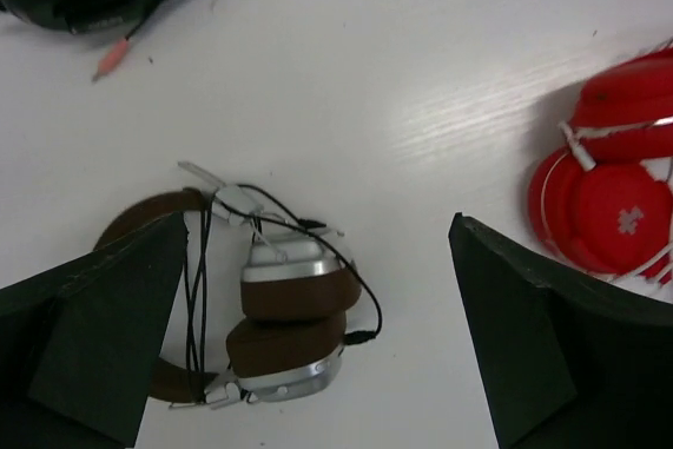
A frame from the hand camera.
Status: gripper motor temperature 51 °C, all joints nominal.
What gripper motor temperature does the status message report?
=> The reported gripper motor temperature is 51 °C.
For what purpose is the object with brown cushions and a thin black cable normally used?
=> Listening to audio
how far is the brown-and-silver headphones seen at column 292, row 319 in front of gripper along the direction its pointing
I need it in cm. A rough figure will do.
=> 2 cm
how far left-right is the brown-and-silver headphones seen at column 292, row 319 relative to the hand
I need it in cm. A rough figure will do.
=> Left: 2 cm
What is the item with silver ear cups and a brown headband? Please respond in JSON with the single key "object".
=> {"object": "headphones"}
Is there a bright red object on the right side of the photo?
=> Yes, there is.
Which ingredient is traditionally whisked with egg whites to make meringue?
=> Sugar
